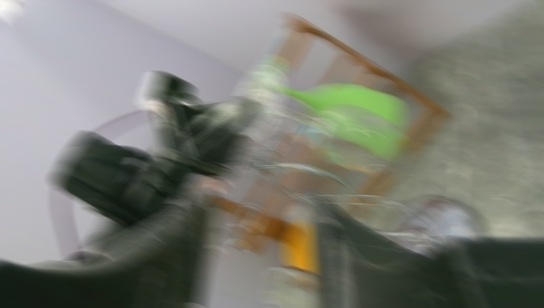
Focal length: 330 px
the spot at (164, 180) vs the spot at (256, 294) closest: The spot at (164, 180)
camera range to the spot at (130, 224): 38 centimeters
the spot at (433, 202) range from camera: 53 centimeters
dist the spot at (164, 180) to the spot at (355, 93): 25 centimeters
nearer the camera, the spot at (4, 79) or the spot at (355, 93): The spot at (355, 93)
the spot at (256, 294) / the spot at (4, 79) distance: 80 centimeters
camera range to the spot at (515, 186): 44 centimeters
